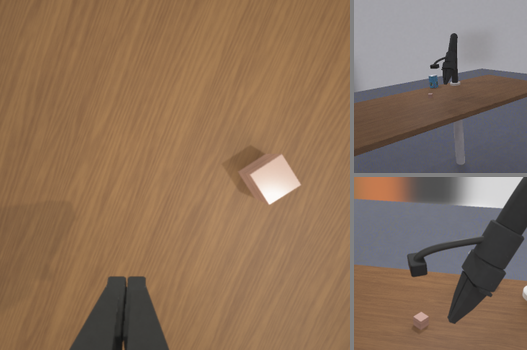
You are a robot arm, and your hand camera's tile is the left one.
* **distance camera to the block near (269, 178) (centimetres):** 18.7
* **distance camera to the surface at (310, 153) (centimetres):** 21.6
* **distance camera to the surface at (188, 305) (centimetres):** 22.1
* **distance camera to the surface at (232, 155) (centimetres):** 21.1
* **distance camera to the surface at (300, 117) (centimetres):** 21.2
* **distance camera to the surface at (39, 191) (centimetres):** 20.2
